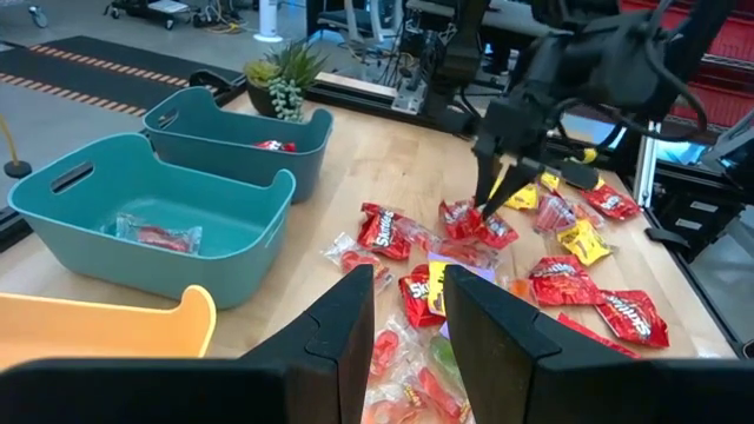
Q1. If someone accidentally deleted half the image and the part of the yellow bin near (51,328) survived, which half went, left or right?
A1. right

Q2. If I flick the red packet near (634,322) sideways toward whichever left-or-right border of the image is farthest, does it go left or right?
A2. left

Q3. Camera's-eye view: which sideways move, right or left, would carry the gripper clear of the red packet near (634,322)?
A3. left

Q4. If the image were flipped top to bottom before planning, on which side, left or right, would the teal bin near (108,180) appear?
A4. left

